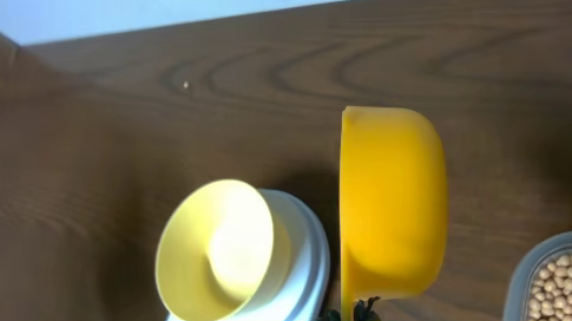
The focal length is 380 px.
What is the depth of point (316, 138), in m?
0.407
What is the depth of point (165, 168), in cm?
48.7
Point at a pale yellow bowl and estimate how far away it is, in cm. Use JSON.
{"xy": [224, 248], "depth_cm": 34.5}
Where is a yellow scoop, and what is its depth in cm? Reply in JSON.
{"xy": [394, 189], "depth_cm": 9.6}
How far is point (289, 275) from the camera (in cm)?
32.0
